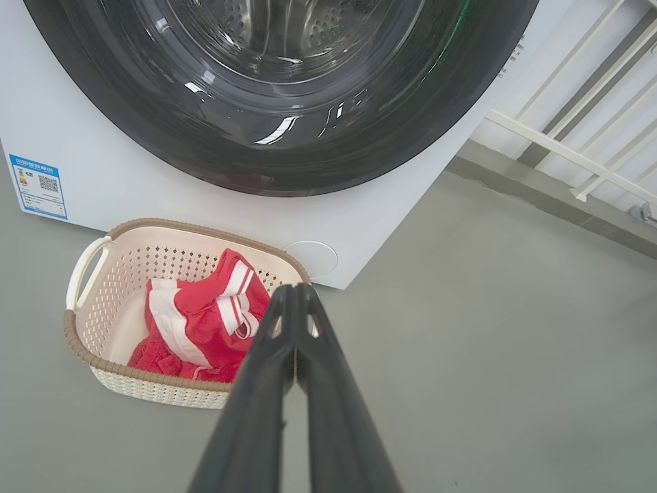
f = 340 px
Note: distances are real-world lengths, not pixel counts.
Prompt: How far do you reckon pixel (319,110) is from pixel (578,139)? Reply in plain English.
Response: Somewhere around 1.450 m.

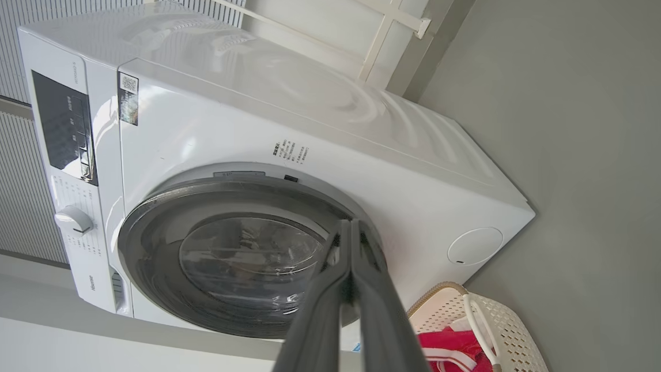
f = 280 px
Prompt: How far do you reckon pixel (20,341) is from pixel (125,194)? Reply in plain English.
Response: Somewhere around 1.973 m.

